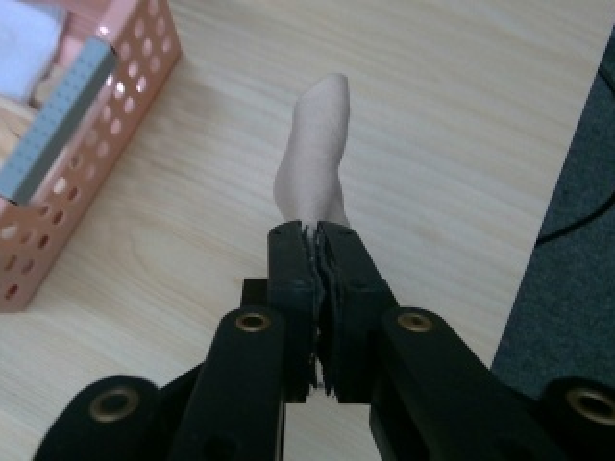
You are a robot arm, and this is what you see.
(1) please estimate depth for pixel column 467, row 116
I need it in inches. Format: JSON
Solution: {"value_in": 10.5}
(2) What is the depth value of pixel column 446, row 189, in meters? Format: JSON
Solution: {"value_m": 0.254}
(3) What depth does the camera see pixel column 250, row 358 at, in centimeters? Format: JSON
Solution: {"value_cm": 6.4}
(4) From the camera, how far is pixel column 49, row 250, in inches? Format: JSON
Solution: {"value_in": 8.7}
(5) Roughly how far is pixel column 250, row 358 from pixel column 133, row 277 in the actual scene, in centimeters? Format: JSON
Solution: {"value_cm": 19.2}
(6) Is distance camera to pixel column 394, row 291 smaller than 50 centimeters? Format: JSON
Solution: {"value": true}
